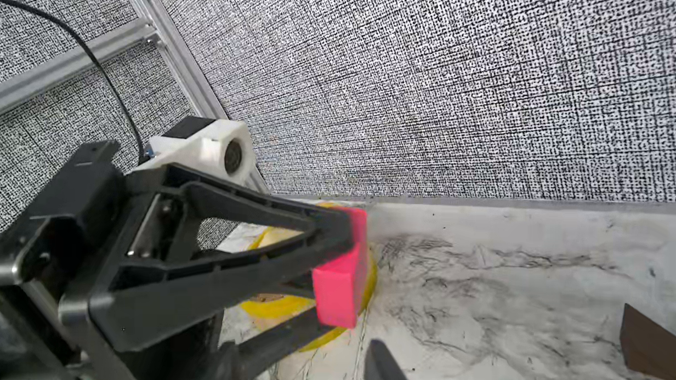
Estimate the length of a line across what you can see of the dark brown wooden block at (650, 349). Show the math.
True size: about 3.3 cm
Opposite edges: (636, 371), (665, 328)
Size in the image = sqrt((665 - 636)^2 + (371 - 328)^2) = 52 px
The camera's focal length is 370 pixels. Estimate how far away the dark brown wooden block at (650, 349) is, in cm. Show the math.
Distance from the camera = focal length * true size / size in the image = 370 * 3.3 / 52 = 23.5 cm
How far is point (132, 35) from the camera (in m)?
0.676
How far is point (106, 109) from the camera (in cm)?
65.7
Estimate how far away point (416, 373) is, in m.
0.313
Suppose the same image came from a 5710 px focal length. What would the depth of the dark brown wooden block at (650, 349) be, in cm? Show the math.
Distance from the camera = focal length * true size / size in the image = 5710 * 3.3 / 52 = 362.4 cm
